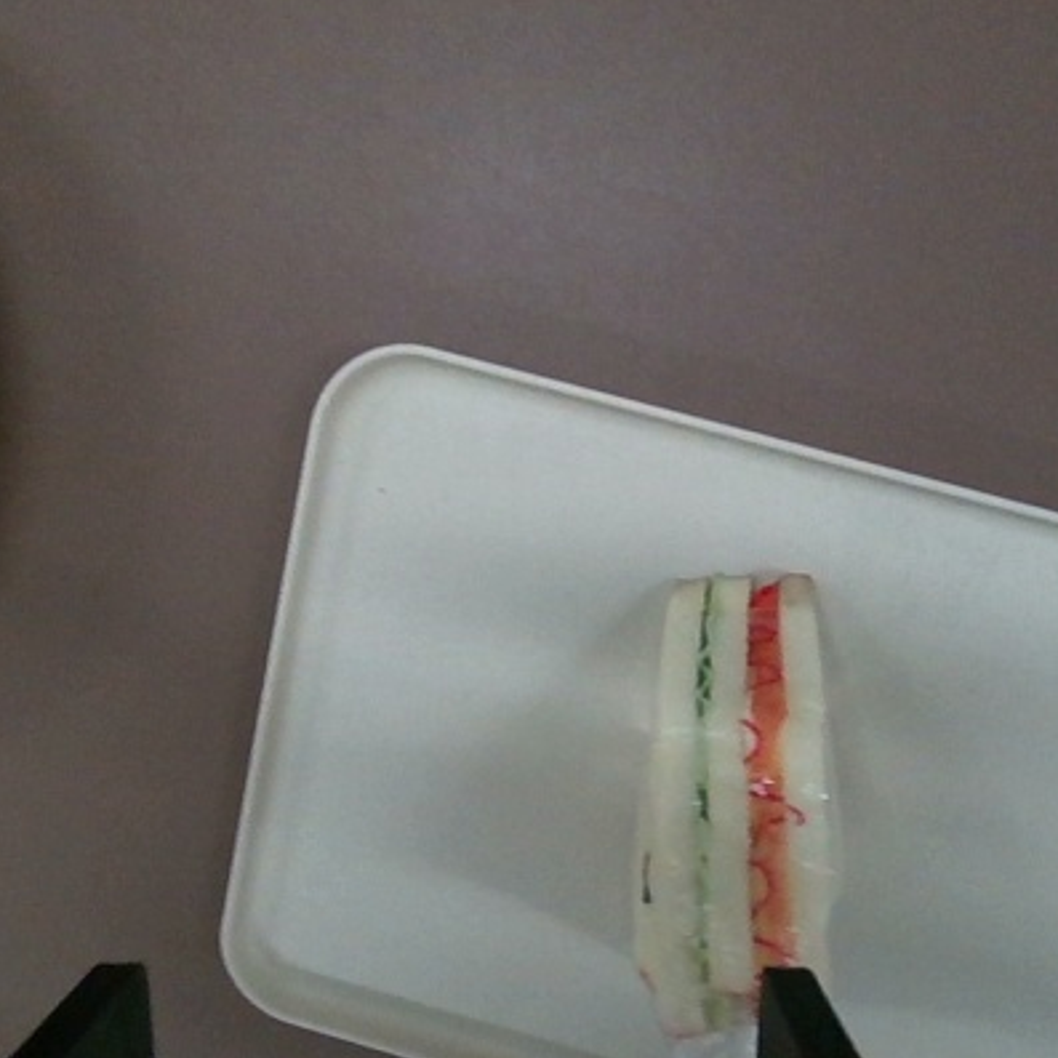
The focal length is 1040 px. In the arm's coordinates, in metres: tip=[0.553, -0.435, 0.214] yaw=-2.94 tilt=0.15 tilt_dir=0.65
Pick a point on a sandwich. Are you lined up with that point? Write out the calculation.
Sandwich: pixel (734, 798)
Spot straight below the gripper: (582, 661)
Gap right in the picture ~ 0.051 m
Gap up in the picture ~ -0.028 m
Picture right, in the arm's axes = (cos(yaw), sin(yaw)) = (cos(-2.94), sin(-2.94)) = (-0.980, -0.200)
Picture up, in the arm's axes = (-sin(yaw), cos(yaw)) = (0.200, -0.980)
Move = gap right * picture right + gap up * picture up = 0.051 * (-0.980, -0.200) + (-0.028) * (0.200, -0.980) = (-0.056, 0.017) m
Target = tip + move = (0.553, -0.435) + (-0.056, 0.017) = (0.497, -0.418) m
Distance to move = sqrt((-0.056)**2 + 0.017**2) = 0.059 m
Lined up (within 0.02 m)? 0.059 >= 0.02, so no
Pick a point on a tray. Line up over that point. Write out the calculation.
Tray: pixel (457, 662)
Spot straight below the gripper: (582, 661)
Gap right in the picture ~ -0.045 m
Gap up in the picture ~ -0.001 m
Picture right, in the arm's axes = (cos(yaw), sin(yaw)) = (cos(-2.94), sin(-2.94)) = (-0.980, -0.200)
Picture up, in the arm's axes = (-sin(yaw), cos(yaw)) = (0.200, -0.980)
Move = gap right * picture right + gap up * picture up = -0.045 * (-0.980, -0.200) + (-0.001) * (0.200, -0.980) = (0.044, 0.010) m
Target = tip + move = (0.553, -0.435) + (0.044, 0.010) = (0.597, -0.425) m
Distance to move = sqrt(0.044**2 + 0.010**2) = 0.045 m
Lined up before the move (within 0.02 m)? 0.045 >= 0.02, so no
